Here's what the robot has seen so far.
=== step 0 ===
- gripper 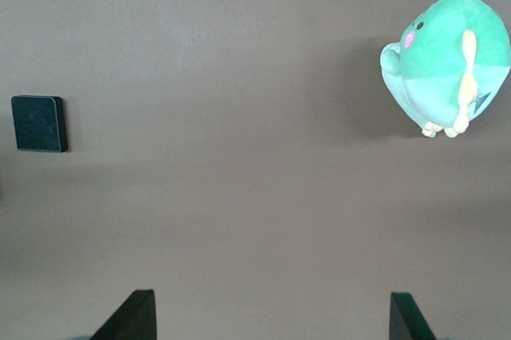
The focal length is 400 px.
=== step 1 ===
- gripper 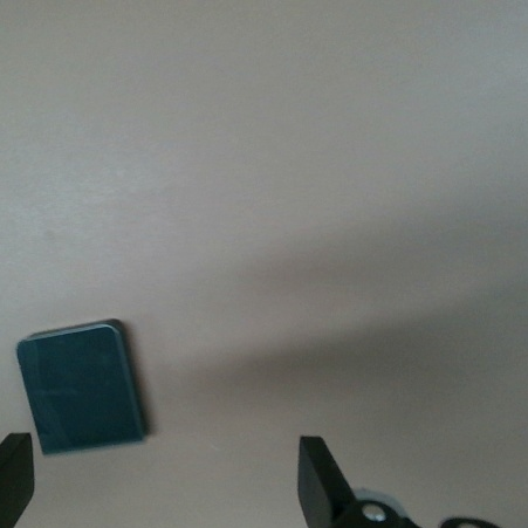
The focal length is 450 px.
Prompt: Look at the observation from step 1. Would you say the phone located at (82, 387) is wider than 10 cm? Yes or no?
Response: no

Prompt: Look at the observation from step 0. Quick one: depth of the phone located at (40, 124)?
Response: Estimated at 59.3 cm.

